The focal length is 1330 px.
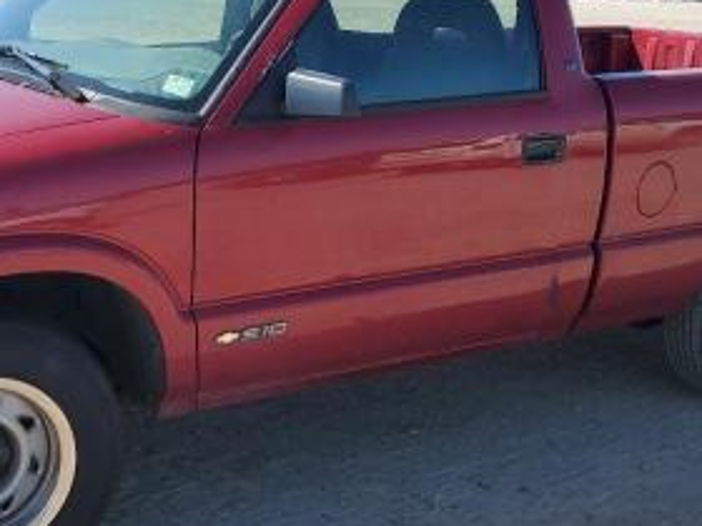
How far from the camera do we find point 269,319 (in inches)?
155

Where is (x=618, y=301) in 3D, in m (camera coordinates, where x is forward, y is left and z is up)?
(4.95, -0.97, -0.14)

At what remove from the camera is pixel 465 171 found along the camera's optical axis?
4300 millimetres

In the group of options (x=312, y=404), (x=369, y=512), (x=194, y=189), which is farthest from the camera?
(x=312, y=404)

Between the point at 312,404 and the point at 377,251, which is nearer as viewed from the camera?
the point at 377,251

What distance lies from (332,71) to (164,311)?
0.94 meters

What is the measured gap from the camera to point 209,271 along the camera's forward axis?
378 centimetres

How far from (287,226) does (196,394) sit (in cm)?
56

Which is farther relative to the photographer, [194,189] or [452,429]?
[452,429]

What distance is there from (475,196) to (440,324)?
433 mm

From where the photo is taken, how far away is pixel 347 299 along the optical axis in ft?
13.5

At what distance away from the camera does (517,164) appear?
4.44 meters

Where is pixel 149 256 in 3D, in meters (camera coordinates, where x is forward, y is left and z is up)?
(3.64, 0.56, 0.02)

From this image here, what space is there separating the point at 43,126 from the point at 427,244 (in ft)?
4.32

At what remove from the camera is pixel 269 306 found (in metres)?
3.93

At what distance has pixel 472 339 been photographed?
4561mm

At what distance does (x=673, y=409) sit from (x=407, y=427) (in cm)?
114

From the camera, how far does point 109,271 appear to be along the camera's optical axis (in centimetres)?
355

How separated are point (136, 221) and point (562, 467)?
6.55 ft

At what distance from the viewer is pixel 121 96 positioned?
385cm

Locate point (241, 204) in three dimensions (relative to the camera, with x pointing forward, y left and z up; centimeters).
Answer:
(378, 31, 17)

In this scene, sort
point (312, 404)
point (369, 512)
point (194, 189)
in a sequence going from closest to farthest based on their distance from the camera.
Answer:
1. point (194, 189)
2. point (369, 512)
3. point (312, 404)

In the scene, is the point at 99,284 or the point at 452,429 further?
the point at 452,429
